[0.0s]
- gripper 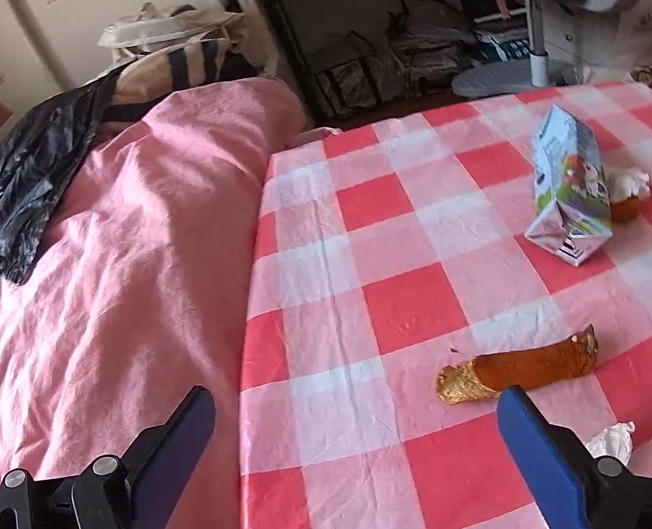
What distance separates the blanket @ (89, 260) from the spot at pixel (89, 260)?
0.2 centimetres.
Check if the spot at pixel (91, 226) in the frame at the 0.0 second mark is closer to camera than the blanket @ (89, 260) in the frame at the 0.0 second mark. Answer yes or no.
No.
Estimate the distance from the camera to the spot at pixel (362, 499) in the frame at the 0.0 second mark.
15.8 centimetres.
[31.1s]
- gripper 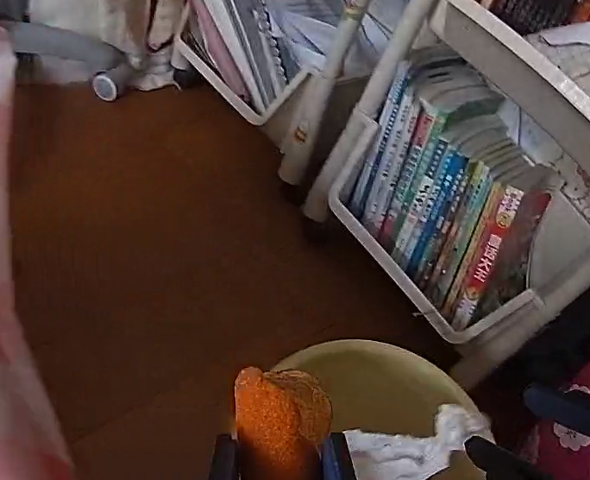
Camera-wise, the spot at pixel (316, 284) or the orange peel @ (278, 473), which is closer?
The orange peel @ (278, 473).
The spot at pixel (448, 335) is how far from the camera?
58.1 centimetres.
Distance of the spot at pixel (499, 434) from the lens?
67.1 centimetres.
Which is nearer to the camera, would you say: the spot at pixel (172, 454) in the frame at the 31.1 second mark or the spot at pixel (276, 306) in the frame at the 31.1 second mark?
The spot at pixel (172, 454) in the frame at the 31.1 second mark.
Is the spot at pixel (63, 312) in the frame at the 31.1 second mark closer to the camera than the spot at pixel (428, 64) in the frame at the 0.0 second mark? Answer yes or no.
Yes.
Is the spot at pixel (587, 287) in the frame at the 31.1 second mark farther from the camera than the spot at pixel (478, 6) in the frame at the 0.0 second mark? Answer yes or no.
No.
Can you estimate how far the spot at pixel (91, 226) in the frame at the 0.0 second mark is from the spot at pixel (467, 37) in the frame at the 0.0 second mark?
144.3 centimetres.
